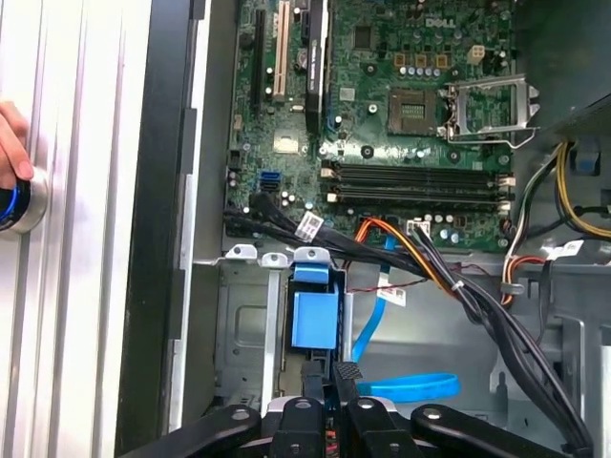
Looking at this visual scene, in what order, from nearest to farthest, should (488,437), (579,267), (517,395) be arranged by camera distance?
(488,437) < (579,267) < (517,395)

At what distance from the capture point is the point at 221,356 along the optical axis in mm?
332

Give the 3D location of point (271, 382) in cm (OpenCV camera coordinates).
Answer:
(-1.5, 7.2, 18.3)

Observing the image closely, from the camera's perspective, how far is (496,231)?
32.2cm

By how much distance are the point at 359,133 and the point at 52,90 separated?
297 mm

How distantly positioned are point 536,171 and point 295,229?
229mm

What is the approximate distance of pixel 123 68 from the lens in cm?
36.1

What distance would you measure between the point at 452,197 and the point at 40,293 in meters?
0.378

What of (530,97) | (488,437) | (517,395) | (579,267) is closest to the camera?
(488,437)

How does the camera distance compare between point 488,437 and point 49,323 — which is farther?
point 49,323

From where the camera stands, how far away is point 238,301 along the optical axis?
33.7 centimetres

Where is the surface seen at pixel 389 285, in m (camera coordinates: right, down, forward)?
(0.063, 0.038, 0.273)

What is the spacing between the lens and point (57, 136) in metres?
0.357

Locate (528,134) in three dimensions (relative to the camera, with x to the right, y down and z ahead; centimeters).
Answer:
(18.2, -8.0, 30.3)

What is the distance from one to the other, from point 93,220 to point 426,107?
1.047ft

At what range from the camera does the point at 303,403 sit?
0.384 ft

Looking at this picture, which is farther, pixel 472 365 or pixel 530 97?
pixel 472 365

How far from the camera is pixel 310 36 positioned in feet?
0.876

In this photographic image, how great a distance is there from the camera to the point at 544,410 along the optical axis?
0.683 feet

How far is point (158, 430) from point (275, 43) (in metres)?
0.309

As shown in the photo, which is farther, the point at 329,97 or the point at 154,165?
the point at 329,97

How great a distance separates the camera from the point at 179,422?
17.0 centimetres

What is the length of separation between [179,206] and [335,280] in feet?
0.271
